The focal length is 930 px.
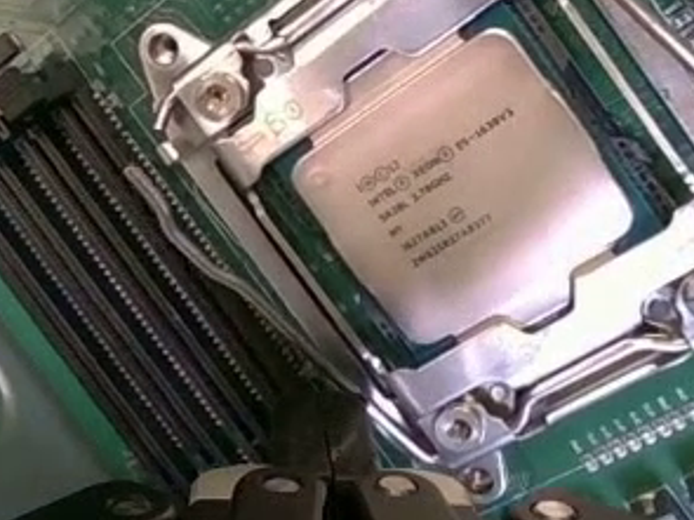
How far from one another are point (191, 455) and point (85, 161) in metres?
0.06

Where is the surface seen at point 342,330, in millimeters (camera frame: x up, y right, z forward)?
(-12, -1, 166)

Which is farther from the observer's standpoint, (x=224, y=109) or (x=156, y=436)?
(x=156, y=436)

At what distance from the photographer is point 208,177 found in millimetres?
161

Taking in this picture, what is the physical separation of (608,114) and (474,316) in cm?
3.9

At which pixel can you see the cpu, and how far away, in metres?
(464, 187), 0.149 metres

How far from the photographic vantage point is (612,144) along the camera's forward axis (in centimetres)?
14.6

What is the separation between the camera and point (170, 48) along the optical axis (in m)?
0.16

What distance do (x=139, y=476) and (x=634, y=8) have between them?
128mm

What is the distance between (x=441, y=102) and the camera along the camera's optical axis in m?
0.14

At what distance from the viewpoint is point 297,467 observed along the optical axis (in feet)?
0.43

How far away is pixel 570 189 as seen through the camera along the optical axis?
14.7 centimetres

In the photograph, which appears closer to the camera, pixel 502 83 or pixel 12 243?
pixel 502 83

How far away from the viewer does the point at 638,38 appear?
5.61 inches

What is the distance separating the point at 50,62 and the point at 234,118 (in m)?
0.04

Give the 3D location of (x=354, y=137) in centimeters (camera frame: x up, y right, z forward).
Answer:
(2.0, 0.1, 15.0)

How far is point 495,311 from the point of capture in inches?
6.15
